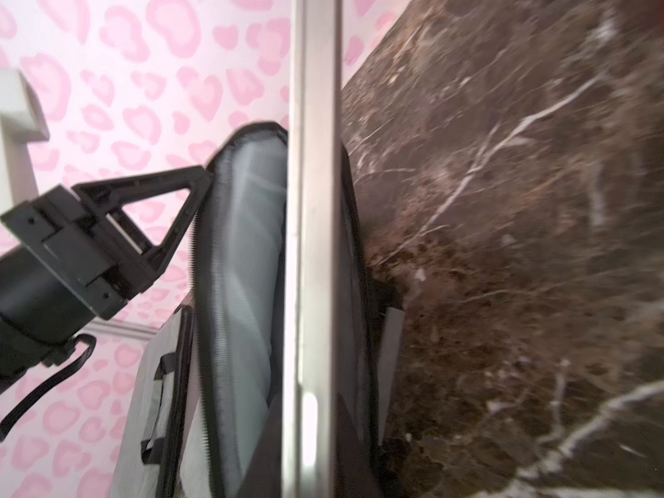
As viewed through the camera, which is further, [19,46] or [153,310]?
[153,310]

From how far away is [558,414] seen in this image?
170mm

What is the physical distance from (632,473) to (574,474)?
0.023 metres

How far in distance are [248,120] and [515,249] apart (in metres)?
0.457

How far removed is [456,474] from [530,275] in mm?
131

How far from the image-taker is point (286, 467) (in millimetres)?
55

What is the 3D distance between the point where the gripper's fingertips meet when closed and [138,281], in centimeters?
12.6

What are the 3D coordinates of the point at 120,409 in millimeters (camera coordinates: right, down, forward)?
(-593, 420, 719)

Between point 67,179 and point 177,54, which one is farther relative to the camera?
point 67,179

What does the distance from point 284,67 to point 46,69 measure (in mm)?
360

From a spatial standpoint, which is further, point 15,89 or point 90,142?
point 90,142

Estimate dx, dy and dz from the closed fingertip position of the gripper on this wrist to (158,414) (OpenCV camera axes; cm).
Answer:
(-33.5, 25.5, 42.2)

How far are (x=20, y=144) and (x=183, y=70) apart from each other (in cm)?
35.1

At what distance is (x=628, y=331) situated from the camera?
6.44 inches

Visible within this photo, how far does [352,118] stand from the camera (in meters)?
0.414

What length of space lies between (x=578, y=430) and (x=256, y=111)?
0.531 m

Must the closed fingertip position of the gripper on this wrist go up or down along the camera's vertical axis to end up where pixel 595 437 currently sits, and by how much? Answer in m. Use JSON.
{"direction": "down", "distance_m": 0.040}

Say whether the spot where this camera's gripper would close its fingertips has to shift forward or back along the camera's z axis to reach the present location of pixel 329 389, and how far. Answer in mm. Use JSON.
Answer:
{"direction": "back", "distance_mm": 39}

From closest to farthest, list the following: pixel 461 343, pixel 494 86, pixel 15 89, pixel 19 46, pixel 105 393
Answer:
pixel 15 89 → pixel 461 343 → pixel 494 86 → pixel 19 46 → pixel 105 393

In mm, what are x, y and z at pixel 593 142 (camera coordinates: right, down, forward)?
(170, -65, 202)

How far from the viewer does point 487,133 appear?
25.7 centimetres

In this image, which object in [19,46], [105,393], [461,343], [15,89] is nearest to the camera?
[15,89]

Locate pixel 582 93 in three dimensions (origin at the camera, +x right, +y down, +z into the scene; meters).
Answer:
(0.174, -0.102, 0.216)

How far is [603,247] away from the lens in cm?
18.2

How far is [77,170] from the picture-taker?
48.1 centimetres

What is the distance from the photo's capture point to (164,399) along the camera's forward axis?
52.0 cm

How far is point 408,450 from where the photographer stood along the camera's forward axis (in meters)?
0.216
